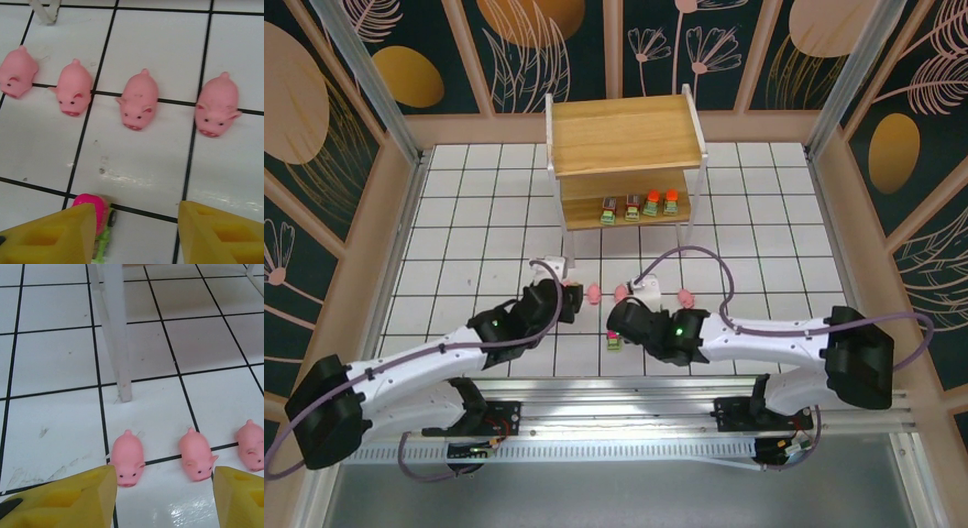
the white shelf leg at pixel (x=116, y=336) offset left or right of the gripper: Left: 4 cm
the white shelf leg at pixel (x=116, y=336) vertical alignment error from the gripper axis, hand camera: Up: 4 cm
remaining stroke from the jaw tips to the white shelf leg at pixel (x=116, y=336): 10 cm
